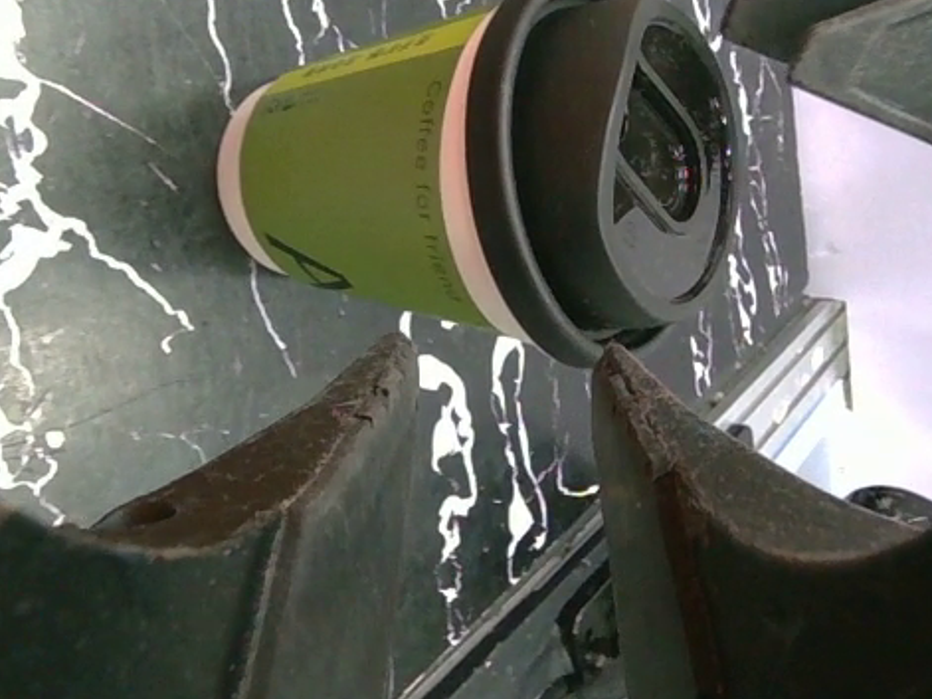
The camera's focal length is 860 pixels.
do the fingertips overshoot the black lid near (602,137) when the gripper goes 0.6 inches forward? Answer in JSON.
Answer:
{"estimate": false}
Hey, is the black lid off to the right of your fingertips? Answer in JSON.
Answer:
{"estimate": true}
